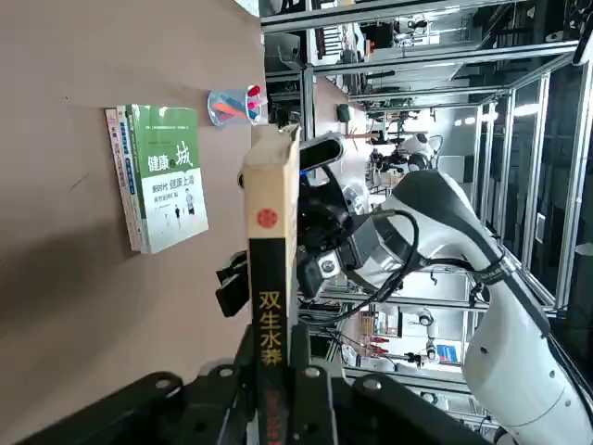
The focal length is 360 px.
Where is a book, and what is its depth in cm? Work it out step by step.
Location: (163, 132)
Endpoints: (160, 106), (177, 243)
Size in pixels = √((177 - 160)² + (243 - 106)²) = 138 px
True size ≈ 23.7 cm
Distance = focal length × true size / size in pixels = 360 × 23.7 / 138 = 61.8 cm
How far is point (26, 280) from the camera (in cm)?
43.3
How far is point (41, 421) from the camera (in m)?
0.454
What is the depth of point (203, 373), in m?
0.111
